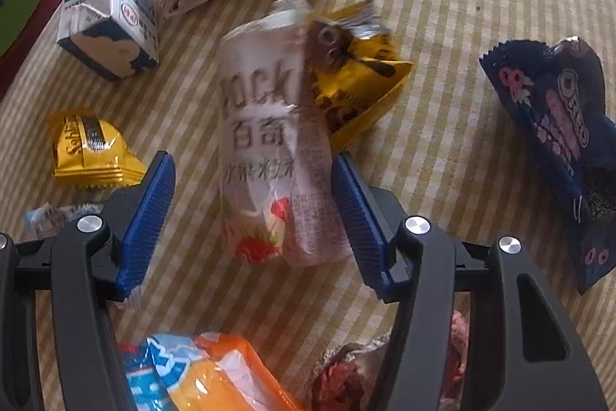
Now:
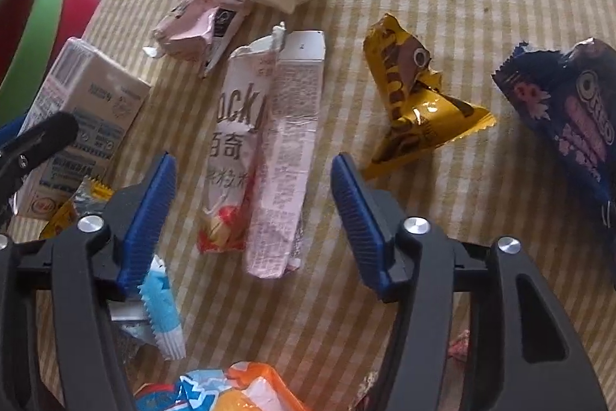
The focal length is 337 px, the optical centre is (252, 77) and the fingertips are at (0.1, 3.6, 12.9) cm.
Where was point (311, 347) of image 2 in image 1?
[272, 312]
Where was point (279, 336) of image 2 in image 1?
[240, 297]
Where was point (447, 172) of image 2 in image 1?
[426, 148]
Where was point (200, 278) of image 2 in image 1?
[182, 237]
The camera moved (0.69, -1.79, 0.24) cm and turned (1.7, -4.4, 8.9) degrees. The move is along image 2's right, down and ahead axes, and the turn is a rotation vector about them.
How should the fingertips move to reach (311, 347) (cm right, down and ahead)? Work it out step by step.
Match in image 1: (272, 312)
Lens distortion: too large to triangulate
Depth by eye ≈ 11.1 cm
Right of the camera ≈ 2.6 cm
Down from the camera ≈ 11.9 cm
Offset = (right, down, depth) - fingertips = (2.6, 11.9, 11.1) - (0.1, 3.6, 12.9) = (2.5, 8.3, -1.8) cm
Between the fingers? no
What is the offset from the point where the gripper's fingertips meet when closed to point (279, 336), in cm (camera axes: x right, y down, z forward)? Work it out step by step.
Match in image 1: (240, 297)
Lens distortion: too large to triangulate
Depth by eye ≈ 11.8 cm
Right of the camera ≈ 1.2 cm
Down from the camera ≈ 11.6 cm
Offset = (right, down, depth) - fingertips = (1.2, 11.6, 11.8) - (0.1, 3.6, 12.9) = (1.1, 8.0, -1.1) cm
Between the fingers? no
